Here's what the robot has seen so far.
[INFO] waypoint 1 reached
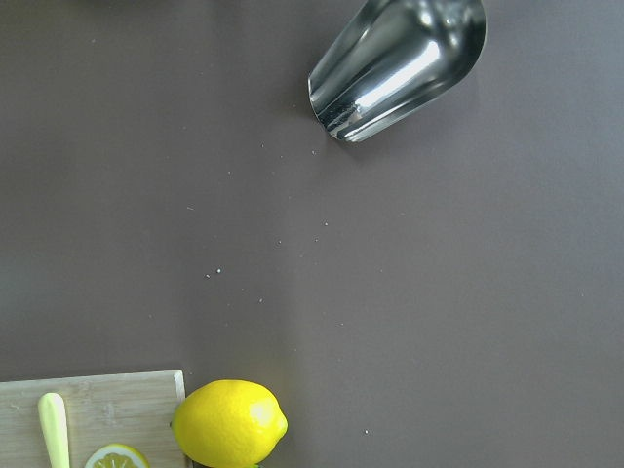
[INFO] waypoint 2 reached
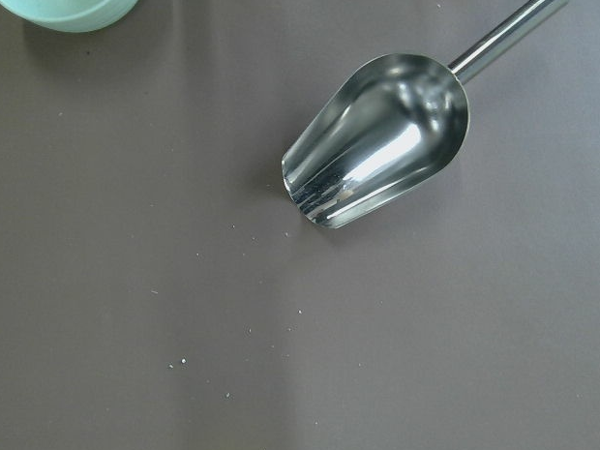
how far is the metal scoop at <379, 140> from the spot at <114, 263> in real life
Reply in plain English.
The distance from the spot at <114, 263> to the metal scoop at <379, 140> is 238 millimeters.
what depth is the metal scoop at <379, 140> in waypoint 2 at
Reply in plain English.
The distance from the camera to the metal scoop at <379, 140> in waypoint 2 comes out to 336 millimeters.
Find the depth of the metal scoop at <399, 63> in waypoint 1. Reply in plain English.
The depth of the metal scoop at <399, 63> in waypoint 1 is 356 millimeters.
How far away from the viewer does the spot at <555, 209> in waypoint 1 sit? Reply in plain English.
Measured from the camera, the spot at <555, 209> in waypoint 1 is 373 millimeters away.
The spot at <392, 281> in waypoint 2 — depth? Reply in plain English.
The spot at <392, 281> in waypoint 2 sits 356 millimeters from the camera.
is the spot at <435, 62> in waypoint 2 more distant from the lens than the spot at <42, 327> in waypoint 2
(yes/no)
No
